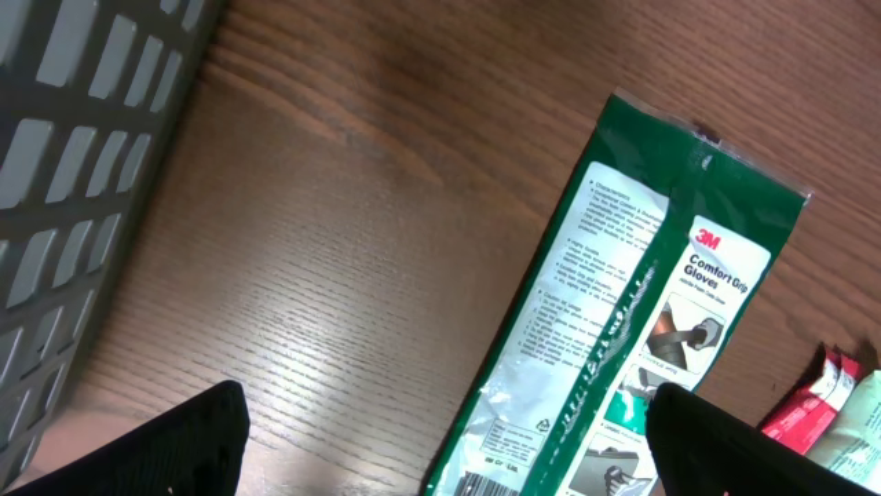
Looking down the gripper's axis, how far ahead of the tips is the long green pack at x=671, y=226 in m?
0.162 m.
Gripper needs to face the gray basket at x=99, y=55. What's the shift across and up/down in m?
Left 0.104 m; up 0.066 m.
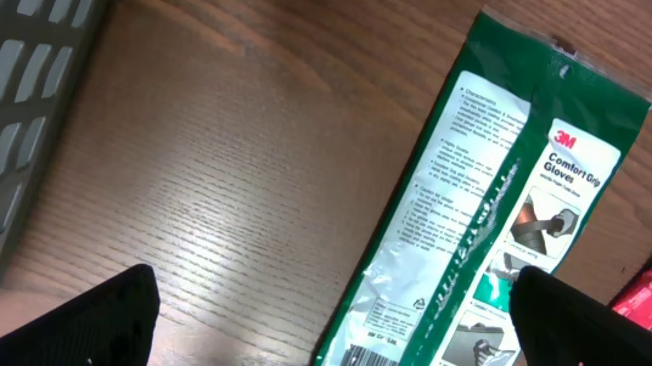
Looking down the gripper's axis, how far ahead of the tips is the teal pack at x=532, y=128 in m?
0.164 m.
